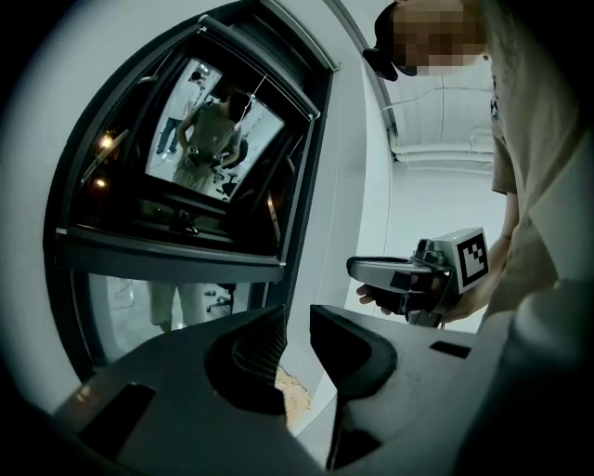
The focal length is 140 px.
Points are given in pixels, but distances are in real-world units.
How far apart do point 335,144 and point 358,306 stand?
771mm

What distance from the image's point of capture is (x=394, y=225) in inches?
64.69

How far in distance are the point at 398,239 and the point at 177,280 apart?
207.4 cm

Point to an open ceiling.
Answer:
(436,112)

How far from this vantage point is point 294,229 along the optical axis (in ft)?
1.996

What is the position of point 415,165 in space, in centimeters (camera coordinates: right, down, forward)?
(161.6, -100.2, 147.6)

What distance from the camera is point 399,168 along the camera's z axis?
1.675 metres

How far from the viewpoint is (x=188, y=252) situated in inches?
12.95

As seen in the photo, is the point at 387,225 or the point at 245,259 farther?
the point at 387,225

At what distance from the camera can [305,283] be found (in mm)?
566

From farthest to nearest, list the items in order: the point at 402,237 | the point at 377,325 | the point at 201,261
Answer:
1. the point at 402,237
2. the point at 201,261
3. the point at 377,325

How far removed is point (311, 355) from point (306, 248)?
1.495ft

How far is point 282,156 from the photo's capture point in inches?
27.47

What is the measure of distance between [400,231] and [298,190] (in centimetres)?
165.5

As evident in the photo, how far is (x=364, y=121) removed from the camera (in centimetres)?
50.2

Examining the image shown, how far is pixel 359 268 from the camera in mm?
170

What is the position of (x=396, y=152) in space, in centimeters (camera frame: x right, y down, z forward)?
(121.0, -105.1, 135.7)

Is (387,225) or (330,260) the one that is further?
(387,225)
